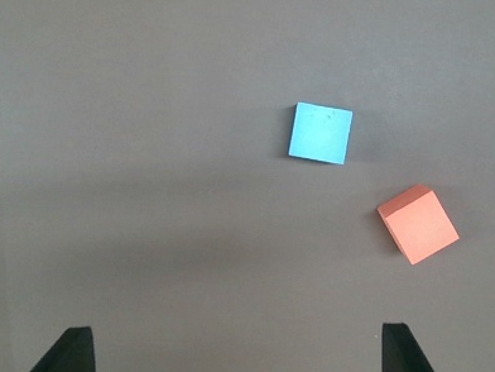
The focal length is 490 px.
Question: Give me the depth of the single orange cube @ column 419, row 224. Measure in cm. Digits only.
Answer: 53.8

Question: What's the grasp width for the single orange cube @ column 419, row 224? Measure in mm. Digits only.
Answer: 62

